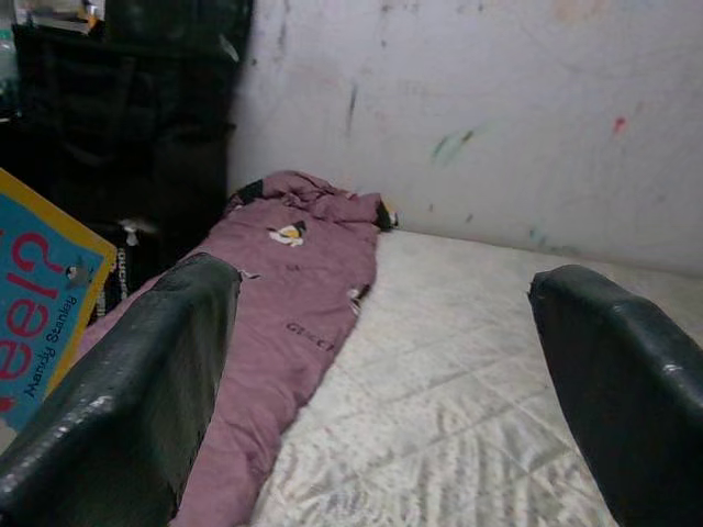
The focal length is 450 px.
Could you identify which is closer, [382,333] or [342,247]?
[382,333]

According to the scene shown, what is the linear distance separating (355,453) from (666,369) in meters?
0.587

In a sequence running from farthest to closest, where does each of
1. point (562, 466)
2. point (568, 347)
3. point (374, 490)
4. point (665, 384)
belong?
point (562, 466) → point (374, 490) → point (568, 347) → point (665, 384)

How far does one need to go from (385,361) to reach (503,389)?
20.1cm

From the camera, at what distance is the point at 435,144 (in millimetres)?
1317

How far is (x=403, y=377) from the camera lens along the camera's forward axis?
0.749m

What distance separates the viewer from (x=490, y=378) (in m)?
0.764

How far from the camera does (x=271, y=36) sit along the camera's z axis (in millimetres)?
1297

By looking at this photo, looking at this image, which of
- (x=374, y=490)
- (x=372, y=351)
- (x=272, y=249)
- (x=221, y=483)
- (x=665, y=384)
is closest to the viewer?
(x=665, y=384)

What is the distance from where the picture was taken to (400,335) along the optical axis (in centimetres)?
86.3

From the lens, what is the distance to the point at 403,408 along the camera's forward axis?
68.0 cm

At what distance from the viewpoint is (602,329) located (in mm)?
76

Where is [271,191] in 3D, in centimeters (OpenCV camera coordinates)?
(-25.3, -20.3, 136.1)

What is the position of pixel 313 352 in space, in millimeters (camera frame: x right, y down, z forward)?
(-71, 162, 762)

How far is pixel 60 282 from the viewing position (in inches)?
11.45

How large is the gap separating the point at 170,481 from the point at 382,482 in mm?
547

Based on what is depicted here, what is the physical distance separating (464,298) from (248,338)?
0.508 metres

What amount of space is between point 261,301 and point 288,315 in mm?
74

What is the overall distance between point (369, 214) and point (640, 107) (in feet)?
2.522

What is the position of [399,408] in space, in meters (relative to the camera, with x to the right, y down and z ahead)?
(0.067, 0.230, 0.679)

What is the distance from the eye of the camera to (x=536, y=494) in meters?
0.558

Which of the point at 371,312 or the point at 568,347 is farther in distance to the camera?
the point at 371,312

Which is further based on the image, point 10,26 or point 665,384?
point 10,26
